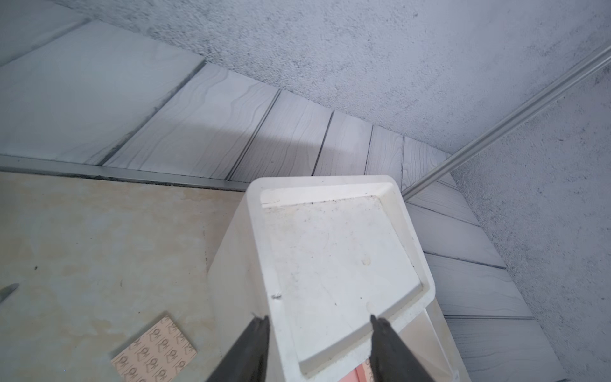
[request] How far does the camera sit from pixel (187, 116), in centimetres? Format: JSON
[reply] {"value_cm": 37.5}
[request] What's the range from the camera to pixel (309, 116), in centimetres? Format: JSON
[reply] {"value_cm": 45.8}
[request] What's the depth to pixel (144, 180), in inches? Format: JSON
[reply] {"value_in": 16.7}
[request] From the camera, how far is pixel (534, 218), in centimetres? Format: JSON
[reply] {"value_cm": 57.6}
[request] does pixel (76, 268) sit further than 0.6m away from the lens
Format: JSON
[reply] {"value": false}
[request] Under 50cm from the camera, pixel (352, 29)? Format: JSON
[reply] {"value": true}
